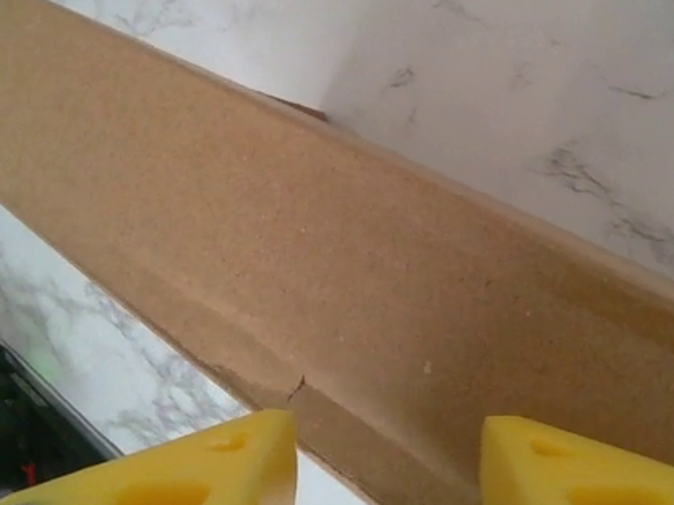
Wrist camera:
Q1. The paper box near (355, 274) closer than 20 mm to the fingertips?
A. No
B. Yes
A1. A

